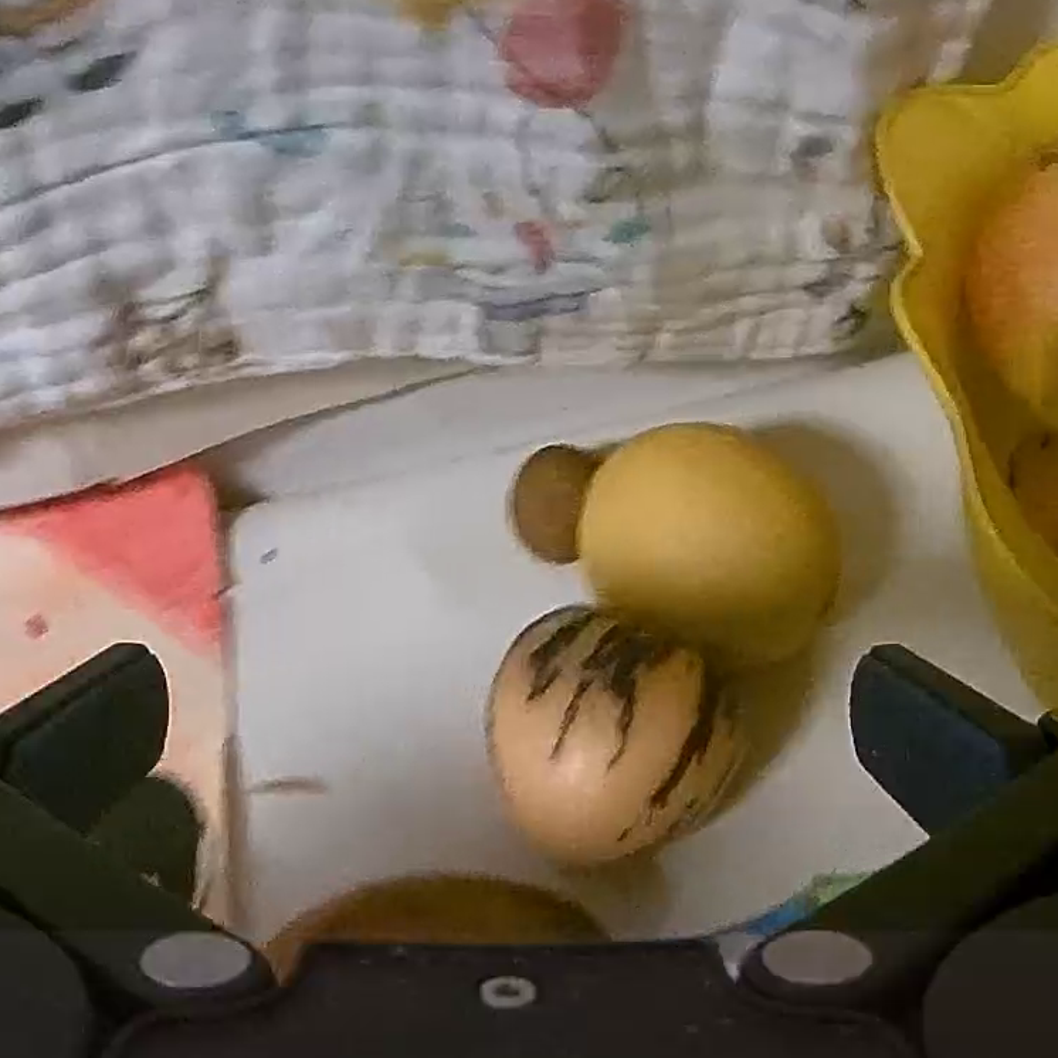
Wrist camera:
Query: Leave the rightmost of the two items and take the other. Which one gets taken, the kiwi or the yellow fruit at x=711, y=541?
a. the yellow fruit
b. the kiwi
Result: b.
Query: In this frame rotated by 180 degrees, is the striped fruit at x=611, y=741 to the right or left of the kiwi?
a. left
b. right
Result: a.
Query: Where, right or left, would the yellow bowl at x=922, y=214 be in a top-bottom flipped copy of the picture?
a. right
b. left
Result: a.
